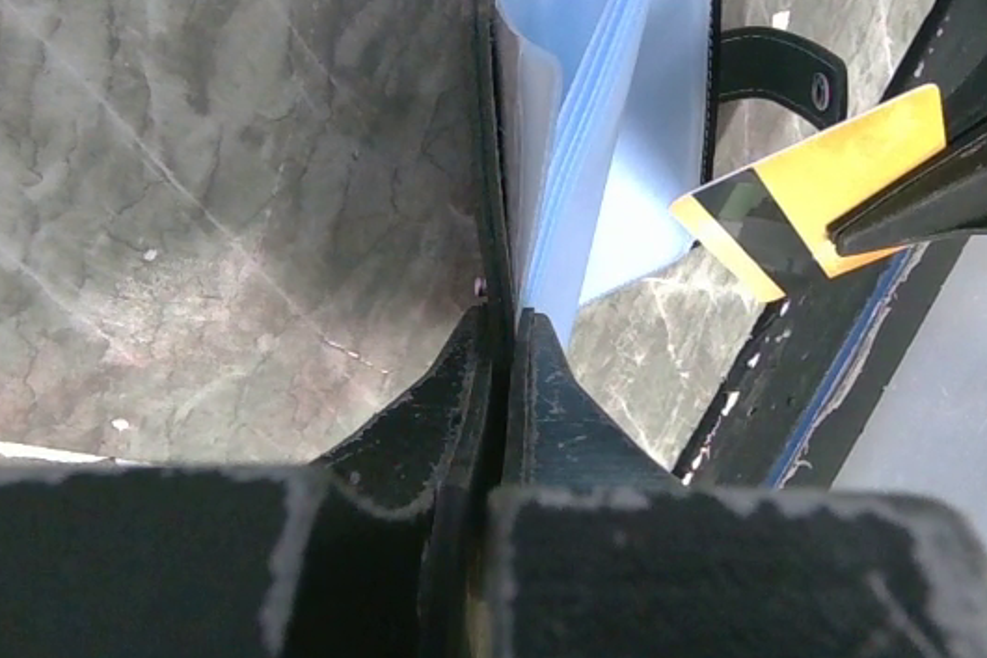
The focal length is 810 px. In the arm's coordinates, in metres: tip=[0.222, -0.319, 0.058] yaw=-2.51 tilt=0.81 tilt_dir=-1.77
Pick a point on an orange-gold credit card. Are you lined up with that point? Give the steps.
Orange-gold credit card: pixel (760, 213)
Where the gripper would land if it went straight down: (392, 244)
Gap right in the image: about 0.059 m
Gap up in the image: about 0.013 m
Image right, in the arm's axes = (cos(yaw), sin(yaw)) = (cos(-2.51), sin(-2.51)) = (-0.807, -0.590)
Image up, in the arm's axes = (-sin(yaw), cos(yaw)) = (0.590, -0.807)
Move = gap right * image right + gap up * image up = 0.059 * (-0.807, -0.590) + 0.013 * (0.590, -0.807) = (-0.040, -0.045) m
Target = tip + move = (0.222, -0.319) + (-0.040, -0.045) = (0.182, -0.364) m
Length of the move = sqrt((-0.040)^2 + (-0.045)^2) = 0.060 m
Lined up (within 0.02 m)? 0.060 >= 0.02, so no
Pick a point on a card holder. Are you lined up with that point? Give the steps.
Card holder: pixel (611, 68)
Where the gripper would land if it went straight down: (392, 244)
Gap right in the image: about 0.039 m
Gap up in the image: about 0.041 m
Image right, in the arm's axes = (cos(yaw), sin(yaw)) = (cos(-2.51), sin(-2.51)) = (-0.807, -0.590)
Image up, in the arm's axes = (-sin(yaw), cos(yaw)) = (0.590, -0.807)
Move = gap right * image right + gap up * image up = 0.039 * (-0.807, -0.590) + 0.041 * (0.590, -0.807) = (-0.007, -0.056) m
Target = tip + move = (0.222, -0.319) + (-0.007, -0.056) = (0.215, -0.375) m
Length of the move = sqrt((-0.007)^2 + (-0.056)^2) = 0.056 m
Lined up (within 0.02 m)? 0.056 >= 0.02, so no
